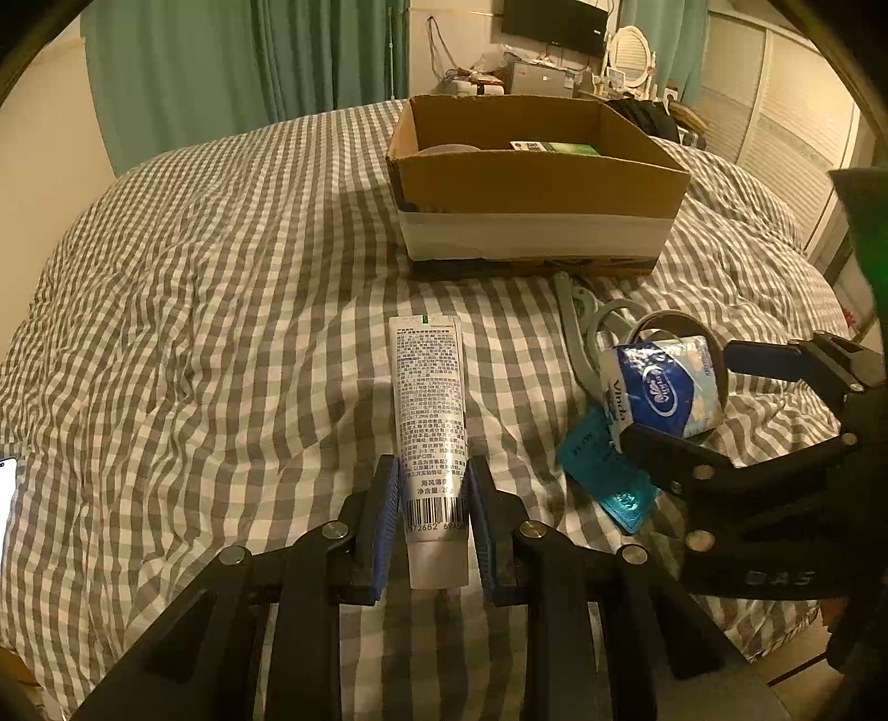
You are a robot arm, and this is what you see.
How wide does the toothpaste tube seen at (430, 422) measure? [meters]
Around 0.027 meters across.
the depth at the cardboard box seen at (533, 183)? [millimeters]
188 millimeters from the camera.
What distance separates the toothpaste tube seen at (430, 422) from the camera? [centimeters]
The depth is 12.4 centimeters.
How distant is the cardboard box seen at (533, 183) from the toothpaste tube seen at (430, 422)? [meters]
About 0.169 meters.
